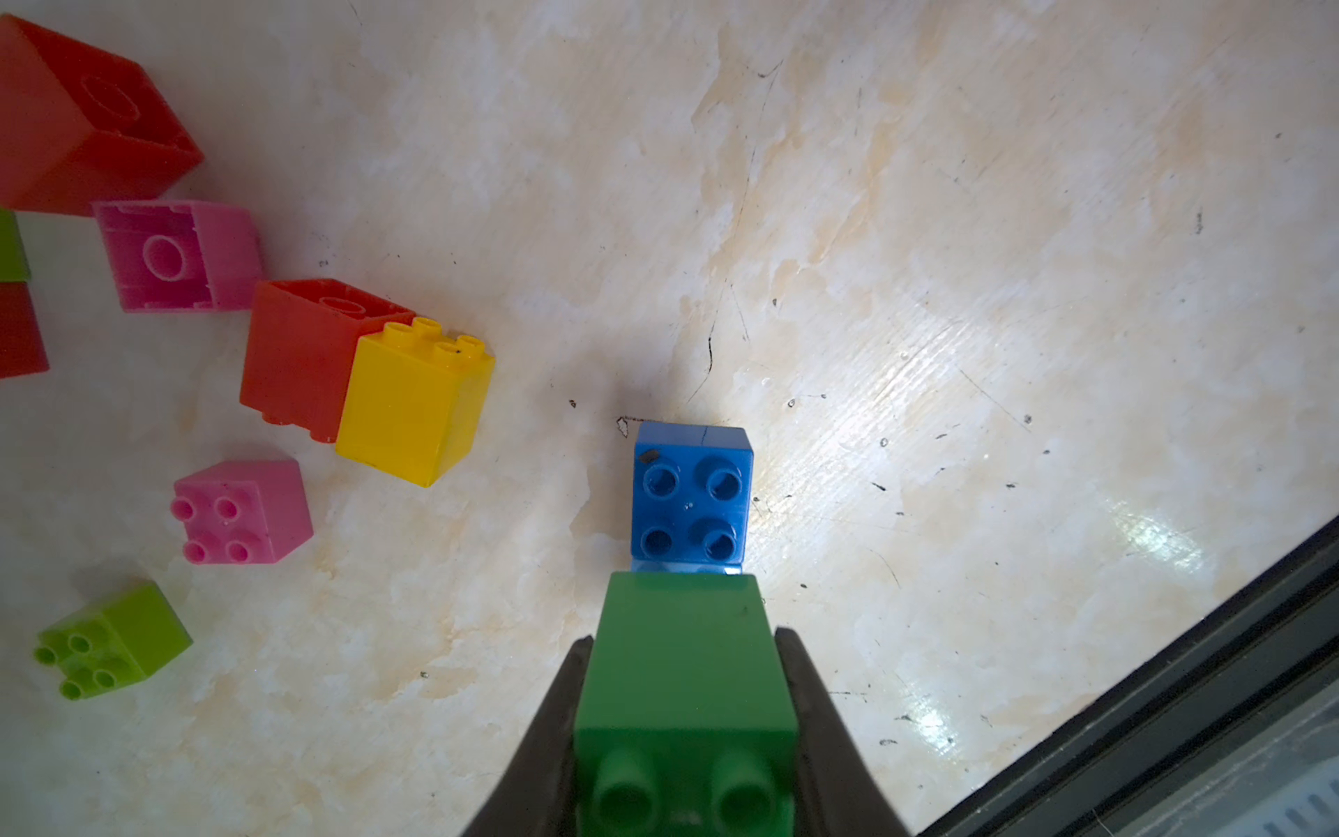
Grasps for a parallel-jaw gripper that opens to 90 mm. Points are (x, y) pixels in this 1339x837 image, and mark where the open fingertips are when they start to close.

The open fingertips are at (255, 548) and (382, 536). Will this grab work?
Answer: No

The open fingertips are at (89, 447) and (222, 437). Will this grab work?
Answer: No

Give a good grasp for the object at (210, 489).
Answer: [[245, 423], [274, 578]]

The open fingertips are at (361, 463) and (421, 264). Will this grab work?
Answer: Yes

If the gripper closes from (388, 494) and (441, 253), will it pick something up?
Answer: Yes

